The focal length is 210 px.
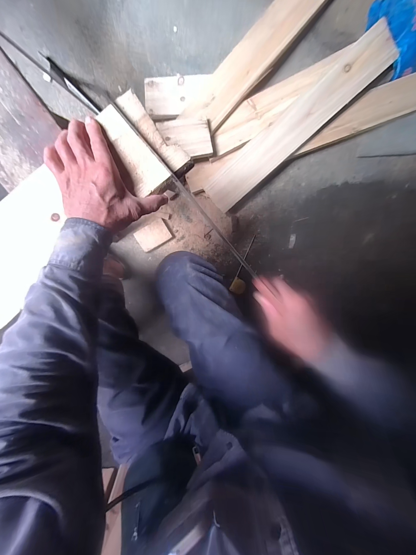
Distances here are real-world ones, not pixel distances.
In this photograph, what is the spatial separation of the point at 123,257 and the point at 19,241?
46.0 centimetres

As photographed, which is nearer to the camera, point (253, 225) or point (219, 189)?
point (219, 189)

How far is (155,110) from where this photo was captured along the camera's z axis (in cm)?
73.6

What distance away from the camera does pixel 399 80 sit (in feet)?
2.453

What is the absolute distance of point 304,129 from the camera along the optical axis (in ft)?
2.353

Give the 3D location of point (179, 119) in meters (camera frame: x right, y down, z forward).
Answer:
(-0.093, -0.514, 0.695)

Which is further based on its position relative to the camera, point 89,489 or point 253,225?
point 253,225

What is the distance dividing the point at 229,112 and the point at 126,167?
1.923 feet

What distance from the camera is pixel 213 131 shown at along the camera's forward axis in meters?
0.715

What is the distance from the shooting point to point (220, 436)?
0.333m

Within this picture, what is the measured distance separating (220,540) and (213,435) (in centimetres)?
15.1

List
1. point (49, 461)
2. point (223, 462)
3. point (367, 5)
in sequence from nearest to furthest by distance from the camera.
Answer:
point (49, 461)
point (223, 462)
point (367, 5)

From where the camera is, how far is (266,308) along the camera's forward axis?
33.7cm

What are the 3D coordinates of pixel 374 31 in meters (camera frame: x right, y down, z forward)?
(0.515, -0.759, 0.658)

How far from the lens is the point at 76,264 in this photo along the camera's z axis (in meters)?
0.255

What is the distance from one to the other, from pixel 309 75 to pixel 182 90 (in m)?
0.418

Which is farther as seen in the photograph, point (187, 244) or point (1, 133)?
point (187, 244)

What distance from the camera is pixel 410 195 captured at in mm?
808

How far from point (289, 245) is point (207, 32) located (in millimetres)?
796

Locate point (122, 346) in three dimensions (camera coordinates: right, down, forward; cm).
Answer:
(-15.5, 12.5, 38.8)

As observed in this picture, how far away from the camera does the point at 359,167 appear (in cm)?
82.2

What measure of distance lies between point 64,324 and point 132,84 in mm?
903

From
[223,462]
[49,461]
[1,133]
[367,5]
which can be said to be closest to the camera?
[49,461]
